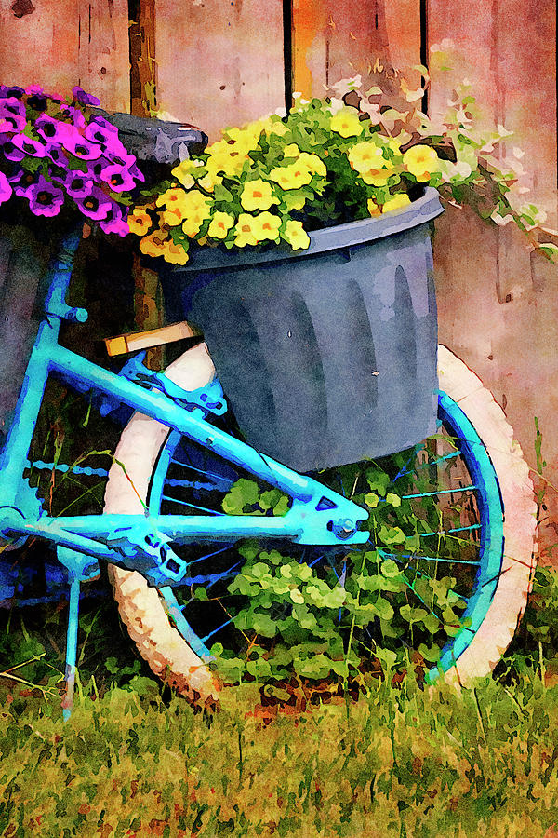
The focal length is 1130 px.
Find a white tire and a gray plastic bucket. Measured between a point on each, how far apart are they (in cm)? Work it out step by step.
White tire: at (150, 601), depth ≈ 124.2 cm
Gray plastic bucket: at (324, 336), depth ≈ 123.0 cm
Gap across the image ≈ 34.8 cm
Depth gap = 124.2 - 123.0 = 1.2 cm
Straight-line distance = √(gap across the image² + depth gap²) = √(34.8² + 1.2²) = 34.8 cm
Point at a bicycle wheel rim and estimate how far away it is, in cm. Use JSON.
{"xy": [484, 527], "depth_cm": 134.7}
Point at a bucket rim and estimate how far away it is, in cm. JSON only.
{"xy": [325, 236], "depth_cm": 121.6}
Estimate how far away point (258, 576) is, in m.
1.30
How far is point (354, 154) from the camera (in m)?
1.25
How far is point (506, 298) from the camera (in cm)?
156.2
